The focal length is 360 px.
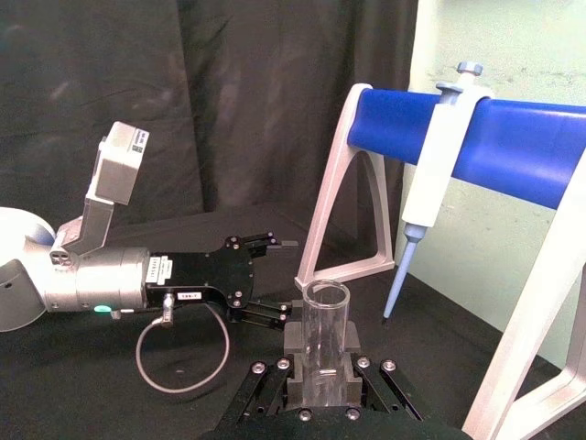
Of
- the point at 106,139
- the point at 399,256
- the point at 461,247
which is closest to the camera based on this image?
the point at 106,139

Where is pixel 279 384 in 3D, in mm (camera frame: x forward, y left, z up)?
(133, 5, -61)

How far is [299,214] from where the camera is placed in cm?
76.1

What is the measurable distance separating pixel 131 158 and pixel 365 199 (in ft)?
2.450

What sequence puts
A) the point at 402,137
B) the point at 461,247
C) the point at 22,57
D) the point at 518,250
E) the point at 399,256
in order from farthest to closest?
the point at 399,256, the point at 461,247, the point at 518,250, the point at 22,57, the point at 402,137

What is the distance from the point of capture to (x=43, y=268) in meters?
0.288

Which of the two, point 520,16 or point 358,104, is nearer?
point 358,104

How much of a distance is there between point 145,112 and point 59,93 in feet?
0.425

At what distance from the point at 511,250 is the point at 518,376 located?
540 millimetres

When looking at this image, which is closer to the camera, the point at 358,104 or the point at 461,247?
the point at 358,104

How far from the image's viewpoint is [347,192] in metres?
0.920

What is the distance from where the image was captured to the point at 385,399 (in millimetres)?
125

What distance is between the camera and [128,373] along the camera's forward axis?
374 mm

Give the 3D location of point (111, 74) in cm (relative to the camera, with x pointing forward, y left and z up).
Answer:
(59.4, 30.1, 24.2)

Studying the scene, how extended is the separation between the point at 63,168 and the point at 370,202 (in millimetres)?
657

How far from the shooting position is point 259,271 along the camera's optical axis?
559 mm

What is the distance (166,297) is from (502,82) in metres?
0.688

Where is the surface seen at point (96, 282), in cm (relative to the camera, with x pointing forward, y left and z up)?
(30.1, 16.4, -5.2)

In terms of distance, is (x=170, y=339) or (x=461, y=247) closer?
(x=170, y=339)

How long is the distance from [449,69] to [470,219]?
0.322 metres

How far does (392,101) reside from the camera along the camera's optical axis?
1.277 feet

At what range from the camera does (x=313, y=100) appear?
762 mm

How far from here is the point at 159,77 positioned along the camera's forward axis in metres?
0.626
